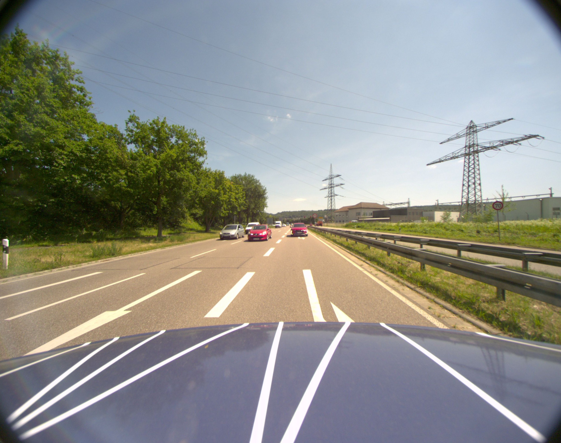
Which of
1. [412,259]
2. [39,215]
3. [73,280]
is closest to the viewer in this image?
[412,259]

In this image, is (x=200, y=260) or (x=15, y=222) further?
(x=15, y=222)

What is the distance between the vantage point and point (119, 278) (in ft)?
21.6

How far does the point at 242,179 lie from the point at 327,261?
1631 inches

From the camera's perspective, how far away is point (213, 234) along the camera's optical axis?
25878 millimetres

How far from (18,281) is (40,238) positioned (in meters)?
12.8

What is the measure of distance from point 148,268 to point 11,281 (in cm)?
373

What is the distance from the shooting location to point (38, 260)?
8355 mm

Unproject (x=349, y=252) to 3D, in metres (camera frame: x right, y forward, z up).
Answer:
(3.37, 9.74, -1.44)

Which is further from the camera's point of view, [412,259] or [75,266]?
[75,266]

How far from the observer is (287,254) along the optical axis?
33.0 feet

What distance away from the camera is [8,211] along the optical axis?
1295 centimetres

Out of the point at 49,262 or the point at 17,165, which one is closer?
the point at 49,262

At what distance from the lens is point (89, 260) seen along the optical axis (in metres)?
9.19

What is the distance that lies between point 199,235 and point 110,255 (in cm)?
1362

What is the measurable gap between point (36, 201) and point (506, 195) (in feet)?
141

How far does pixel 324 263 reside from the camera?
784cm

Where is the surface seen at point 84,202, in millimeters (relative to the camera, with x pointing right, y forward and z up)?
(-23711, 23736, 2531)

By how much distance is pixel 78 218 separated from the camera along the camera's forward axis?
1976 centimetres

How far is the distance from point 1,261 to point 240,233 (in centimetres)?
1484

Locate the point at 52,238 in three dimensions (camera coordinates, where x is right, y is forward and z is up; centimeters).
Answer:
(-1797, 1544, -117)

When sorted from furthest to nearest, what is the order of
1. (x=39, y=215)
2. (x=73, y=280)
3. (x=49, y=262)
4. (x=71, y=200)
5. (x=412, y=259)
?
(x=71, y=200) → (x=39, y=215) → (x=49, y=262) → (x=73, y=280) → (x=412, y=259)

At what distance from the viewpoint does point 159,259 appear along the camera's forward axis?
996 centimetres
